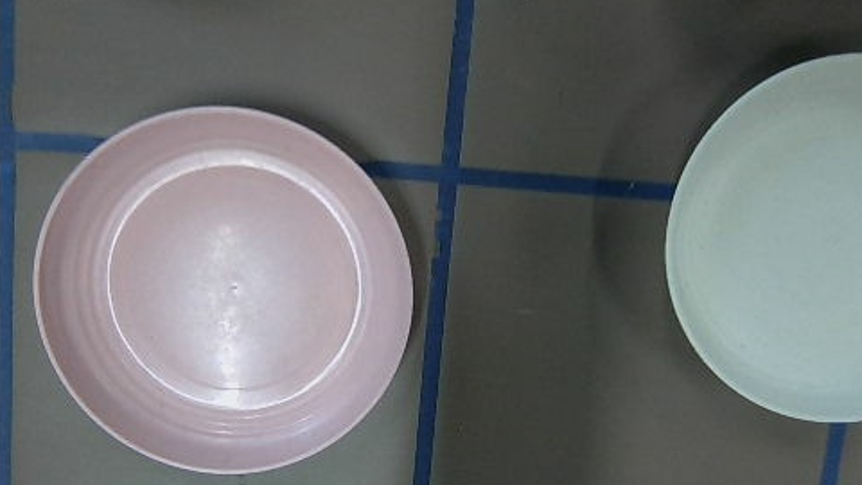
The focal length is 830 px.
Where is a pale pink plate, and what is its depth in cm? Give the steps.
Location: (221, 277)
Edge pixels: (89, 156), (356, 423)
Size in pixels = sqrt((356 - 89)^2 + (423 - 156)^2) = 378 px
Real size ≈ 20.4 cm
Depth = focal length * real size / size in pixels = 830 * 20.4 / 378 = 44.8 cm
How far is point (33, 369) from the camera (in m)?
0.479
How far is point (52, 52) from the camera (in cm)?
45.0
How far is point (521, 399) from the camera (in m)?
0.487
